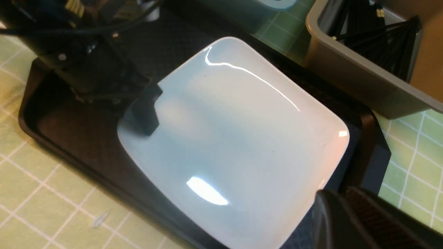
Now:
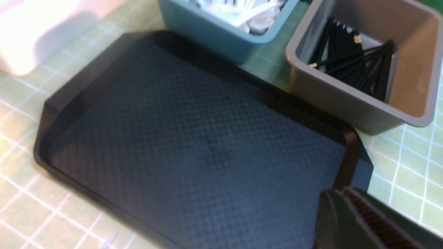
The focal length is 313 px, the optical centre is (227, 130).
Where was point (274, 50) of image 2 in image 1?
[290, 19]
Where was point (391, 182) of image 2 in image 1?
[406, 170]
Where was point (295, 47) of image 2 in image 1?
[317, 16]
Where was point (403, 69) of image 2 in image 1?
[427, 49]
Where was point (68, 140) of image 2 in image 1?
[57, 106]
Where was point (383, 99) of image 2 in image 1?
[405, 79]
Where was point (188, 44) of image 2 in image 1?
[195, 5]
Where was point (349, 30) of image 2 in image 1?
[371, 2]
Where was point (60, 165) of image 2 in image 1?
[48, 133]
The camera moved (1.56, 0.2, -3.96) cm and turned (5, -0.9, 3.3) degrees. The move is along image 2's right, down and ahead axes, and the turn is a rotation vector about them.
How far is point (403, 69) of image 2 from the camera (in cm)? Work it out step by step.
Same point in image 1: (427, 49)
Lens distortion: small
With the camera's turn undone = (427, 49) rotated by (-5, 0.9, -3.3) degrees = (426, 66)
Disparity in x = 426 − 403 = 23 px
Pixels from centre = 426 − 227 = 199 px
Depth = (focal length × move right − pixels from centre × move ahead) ÷ disparity = (313 × 1.56 − 199 × (-3.96)) ÷ 23 = (488.28 − (-788.04)) ÷ 23 = 1276.32 ÷ 23 = 55.5 cm
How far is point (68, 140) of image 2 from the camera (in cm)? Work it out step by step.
Same point in image 1: (57, 106)
Lens distortion: small
With the camera's turn undone = (57, 106) rotated by (-5, 0.9, -3.3) degrees = (63, 143)
Disparity in x = 63 − 68 = -5 px, too small to triangulate
Depth by eye ≈ 42.5 cm
